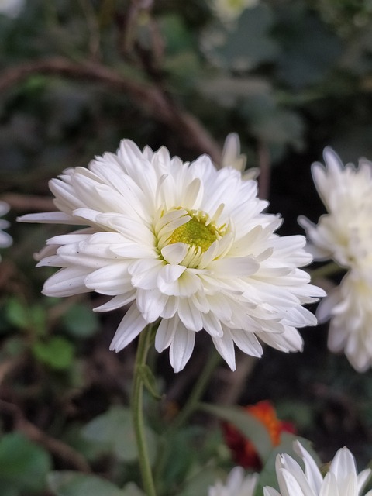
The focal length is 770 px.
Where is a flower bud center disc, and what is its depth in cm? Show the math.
Location: (195, 233)
Edges: (169, 236), (218, 233)
Span in pixels = √((218 − 169)² + (236 − 233)²) = 49 px
True span ≈ 1.3 cm
Depth = focal length × true span ÷ span in pixels = 770 × 1.3 ÷ 49 = 20.4 cm
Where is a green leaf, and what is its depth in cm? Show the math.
Location: (80, 484)
Edges: (47, 480), (127, 494)
Span in pixels = √((127 − 47)² + (494 − 480)²) = 81 px
True span ≈ 2.4 cm
Depth = focal length × true span ÷ span in pixels = 770 × 2.4 ÷ 81 = 22.8 cm
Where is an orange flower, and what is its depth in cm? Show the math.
Location: (245, 445)
Edges: (232, 458), (276, 413)
Span in pixels = √((276 − 232)² + (458 − 413)²) = 63 px
True span ≈ 2.3 cm
Depth = focal length × true span ÷ span in pixels = 770 × 2.3 ÷ 63 = 28.1 cm
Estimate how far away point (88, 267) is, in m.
0.192
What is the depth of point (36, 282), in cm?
35.2
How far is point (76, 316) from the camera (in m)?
0.330
